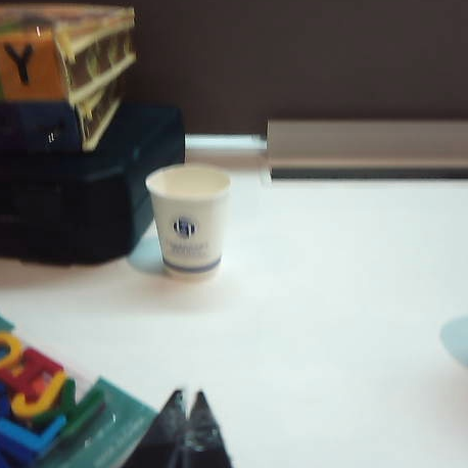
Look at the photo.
- 3D dist the dark case near (30,197) to the smaller-looking cup near (189,219) (cm): 14.6
- object width the smaller-looking cup near (189,219) (cm): 5.9
- the smaller-looking cup near (189,219) depth from viewpoint (cm): 37.5
